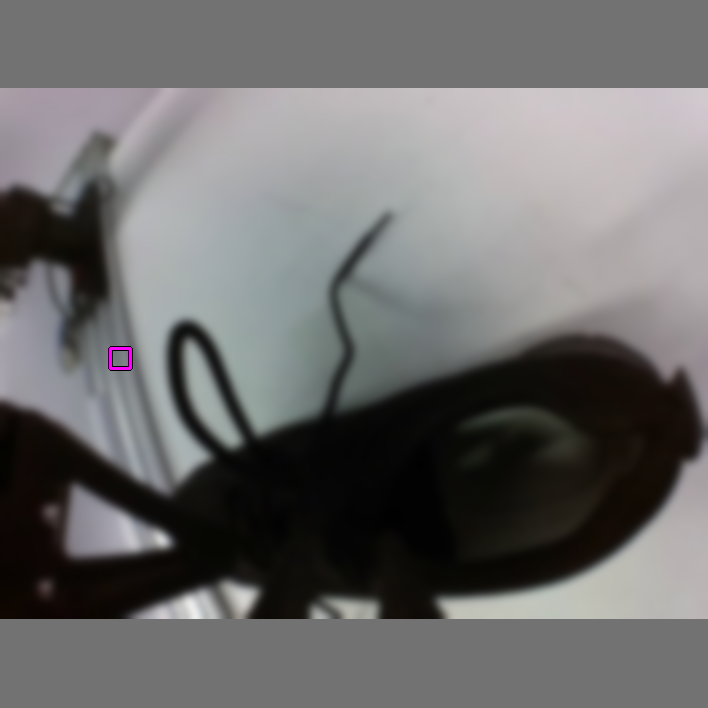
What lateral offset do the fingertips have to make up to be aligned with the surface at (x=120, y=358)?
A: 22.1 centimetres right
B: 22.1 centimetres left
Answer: B: 22.1 centimetres left
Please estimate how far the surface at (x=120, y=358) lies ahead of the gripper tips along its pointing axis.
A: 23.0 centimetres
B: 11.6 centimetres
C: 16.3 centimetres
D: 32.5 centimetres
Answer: A: 23.0 centimetres
